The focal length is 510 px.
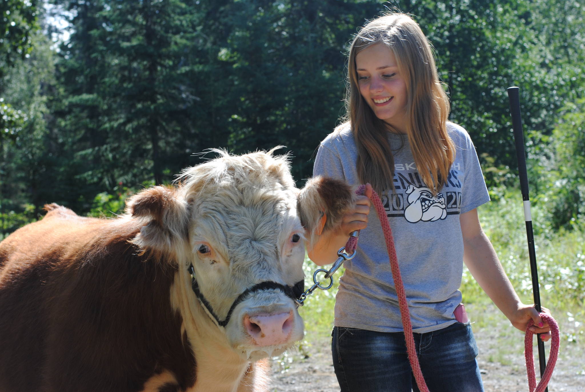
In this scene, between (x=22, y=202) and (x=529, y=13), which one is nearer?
(x=22, y=202)

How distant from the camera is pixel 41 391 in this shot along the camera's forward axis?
251 centimetres

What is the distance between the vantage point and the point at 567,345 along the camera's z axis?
547 centimetres

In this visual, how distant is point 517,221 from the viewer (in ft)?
35.8

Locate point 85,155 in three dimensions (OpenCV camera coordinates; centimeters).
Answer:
(-779, -151, 1916)

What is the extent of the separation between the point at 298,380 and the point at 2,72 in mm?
13129

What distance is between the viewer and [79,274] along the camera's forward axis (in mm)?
2568

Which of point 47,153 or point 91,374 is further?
point 47,153

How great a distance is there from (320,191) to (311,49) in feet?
52.7

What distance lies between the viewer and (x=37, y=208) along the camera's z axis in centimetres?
1991

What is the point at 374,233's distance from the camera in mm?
2426

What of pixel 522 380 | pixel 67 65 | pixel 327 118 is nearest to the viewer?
pixel 522 380

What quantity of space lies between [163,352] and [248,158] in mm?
1027

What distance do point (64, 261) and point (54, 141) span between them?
2967 centimetres

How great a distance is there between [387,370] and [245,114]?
1534 cm

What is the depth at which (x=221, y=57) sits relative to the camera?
20.9 metres

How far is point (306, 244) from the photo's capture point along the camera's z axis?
258cm

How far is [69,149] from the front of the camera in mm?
24156

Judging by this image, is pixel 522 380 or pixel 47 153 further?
pixel 47 153

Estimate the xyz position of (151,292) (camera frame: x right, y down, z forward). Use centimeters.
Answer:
(-69, 47, 247)

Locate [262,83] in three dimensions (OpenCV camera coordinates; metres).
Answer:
(-0.99, -3.71, 16.78)

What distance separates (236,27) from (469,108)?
11.4 metres

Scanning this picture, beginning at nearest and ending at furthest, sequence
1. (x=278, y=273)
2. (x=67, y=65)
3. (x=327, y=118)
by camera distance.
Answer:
(x=278, y=273)
(x=327, y=118)
(x=67, y=65)
